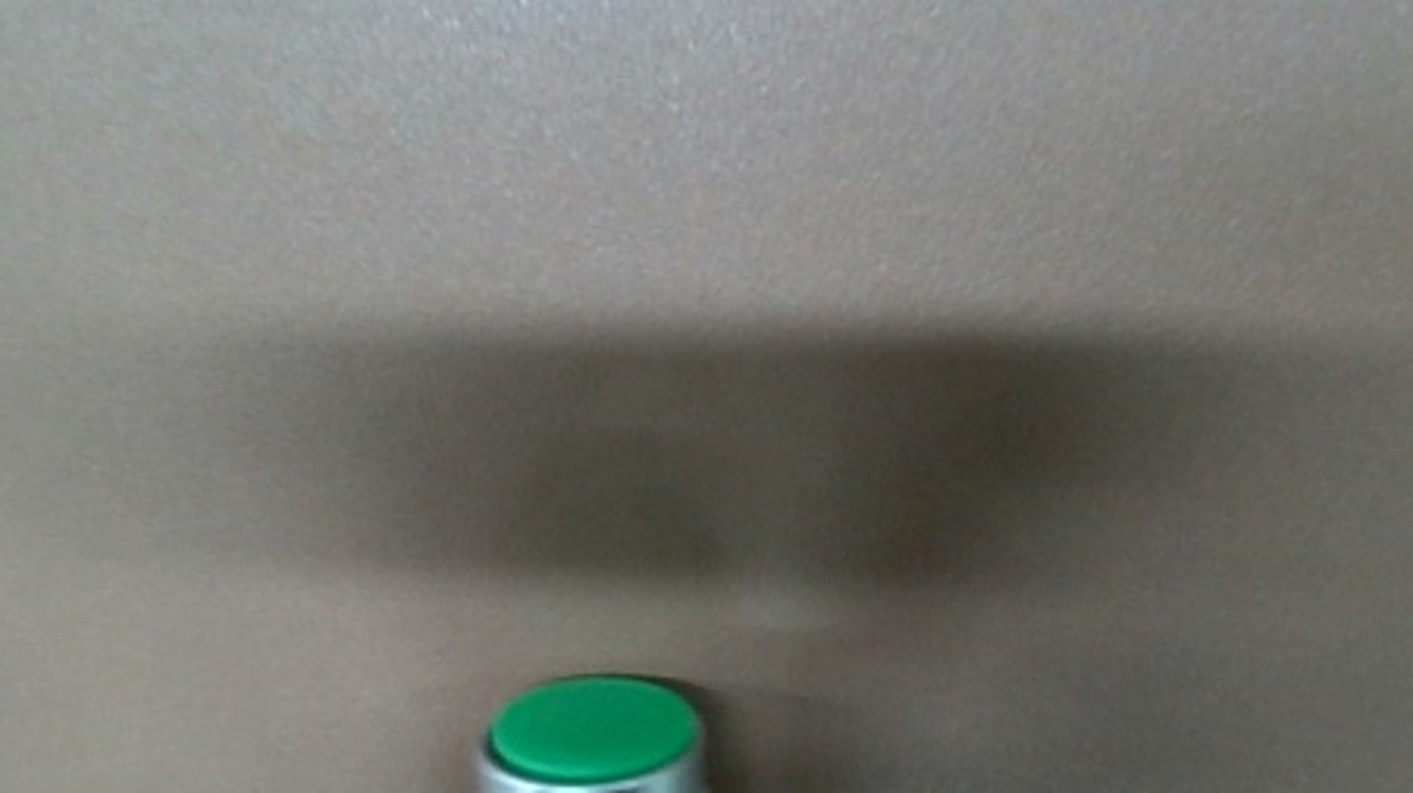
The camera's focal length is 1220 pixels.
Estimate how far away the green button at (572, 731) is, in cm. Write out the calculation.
True size ≈ 2.4 cm
Edges: (490, 731), (697, 731)
Apparent size = 697 − 490 = 207 px
Distance from the camera = focal length × true size / apparent size = 1220 × 2.4 / 207 = 14.1 cm
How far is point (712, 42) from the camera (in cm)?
13.1
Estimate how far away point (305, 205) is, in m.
0.137
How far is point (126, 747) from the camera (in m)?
0.160
